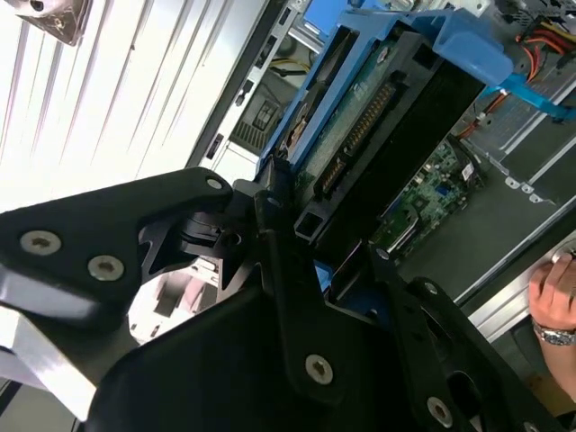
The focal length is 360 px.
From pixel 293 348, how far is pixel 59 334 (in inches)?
1.64

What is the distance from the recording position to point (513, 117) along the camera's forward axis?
0.35 meters

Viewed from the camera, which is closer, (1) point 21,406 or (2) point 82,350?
(2) point 82,350

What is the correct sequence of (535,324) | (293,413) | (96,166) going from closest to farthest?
(293,413) < (96,166) < (535,324)

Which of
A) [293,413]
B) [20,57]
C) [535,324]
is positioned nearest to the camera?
[293,413]

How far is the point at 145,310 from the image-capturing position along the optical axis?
666 mm

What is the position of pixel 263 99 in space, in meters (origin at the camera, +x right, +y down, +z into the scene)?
(-0.020, -0.100, 0.310)

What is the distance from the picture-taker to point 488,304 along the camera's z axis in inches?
25.48

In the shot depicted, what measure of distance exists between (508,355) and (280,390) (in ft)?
3.06

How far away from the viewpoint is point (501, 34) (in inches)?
16.36

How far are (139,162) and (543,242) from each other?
0.51 m

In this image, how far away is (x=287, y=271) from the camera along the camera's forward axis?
0.09 m

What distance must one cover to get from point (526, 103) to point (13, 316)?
0.42m

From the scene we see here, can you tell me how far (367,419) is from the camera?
0.07 meters

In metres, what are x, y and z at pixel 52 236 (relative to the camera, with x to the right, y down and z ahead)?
(-0.045, 0.004, 0.068)

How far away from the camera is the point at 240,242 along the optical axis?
0.371 feet

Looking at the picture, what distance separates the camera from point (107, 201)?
0.271 feet

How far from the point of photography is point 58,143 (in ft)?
1.64

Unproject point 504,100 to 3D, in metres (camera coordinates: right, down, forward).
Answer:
(0.234, -0.123, 0.380)

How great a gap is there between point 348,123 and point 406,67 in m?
0.03

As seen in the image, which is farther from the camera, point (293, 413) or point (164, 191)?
point (164, 191)

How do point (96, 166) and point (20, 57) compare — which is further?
point (96, 166)

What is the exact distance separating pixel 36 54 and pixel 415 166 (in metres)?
0.52
